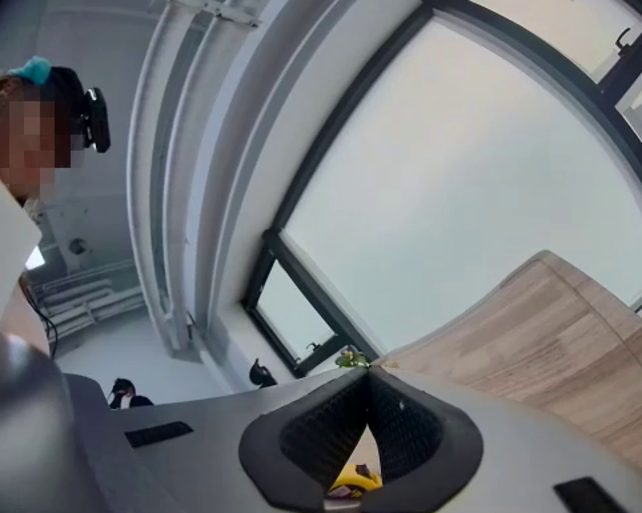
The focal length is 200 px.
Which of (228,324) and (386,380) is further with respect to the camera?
(228,324)

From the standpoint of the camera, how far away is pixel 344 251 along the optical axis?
1162 millimetres

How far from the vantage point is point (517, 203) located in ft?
1.794

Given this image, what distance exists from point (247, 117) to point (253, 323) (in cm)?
167.3

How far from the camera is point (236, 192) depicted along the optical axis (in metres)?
1.138

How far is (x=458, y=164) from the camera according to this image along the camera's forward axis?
2.211 ft

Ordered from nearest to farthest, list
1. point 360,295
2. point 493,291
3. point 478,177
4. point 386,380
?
1. point 386,380
2. point 493,291
3. point 478,177
4. point 360,295

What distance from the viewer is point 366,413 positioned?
0.090 m

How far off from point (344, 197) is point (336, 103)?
49.9cm

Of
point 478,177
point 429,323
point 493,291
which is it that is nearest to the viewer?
point 493,291

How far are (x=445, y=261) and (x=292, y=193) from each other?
3.165 ft

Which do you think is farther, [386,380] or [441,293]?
[441,293]

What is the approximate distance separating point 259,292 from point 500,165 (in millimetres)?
1877

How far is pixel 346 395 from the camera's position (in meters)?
0.083

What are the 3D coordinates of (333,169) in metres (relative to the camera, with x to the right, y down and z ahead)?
(0.058, -0.483, 1.089)

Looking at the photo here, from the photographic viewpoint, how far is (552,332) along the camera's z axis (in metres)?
0.151

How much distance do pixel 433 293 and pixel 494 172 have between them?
62.0 centimetres

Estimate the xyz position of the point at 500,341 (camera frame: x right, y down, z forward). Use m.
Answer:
(0.306, 0.149, 0.244)

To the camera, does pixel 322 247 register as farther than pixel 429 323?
Yes

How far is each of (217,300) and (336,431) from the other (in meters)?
1.916

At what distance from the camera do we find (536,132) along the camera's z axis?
42.9 cm

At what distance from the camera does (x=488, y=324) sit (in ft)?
1.051

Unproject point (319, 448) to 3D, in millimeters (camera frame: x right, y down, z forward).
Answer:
(-5, 79, 64)
